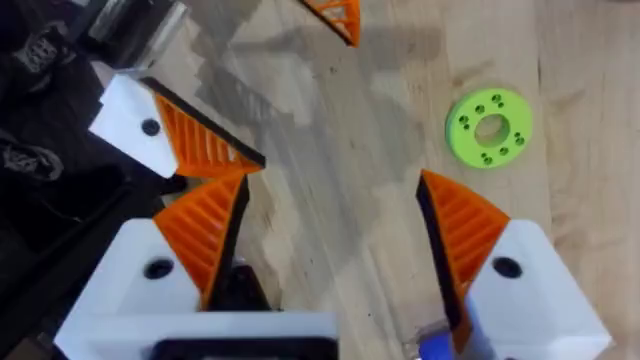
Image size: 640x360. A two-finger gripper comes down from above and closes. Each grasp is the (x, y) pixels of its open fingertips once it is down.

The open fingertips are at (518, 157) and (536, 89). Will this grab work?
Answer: No

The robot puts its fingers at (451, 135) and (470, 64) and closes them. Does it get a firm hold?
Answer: No

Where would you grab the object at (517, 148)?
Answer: [[454, 166], [485, 125]]

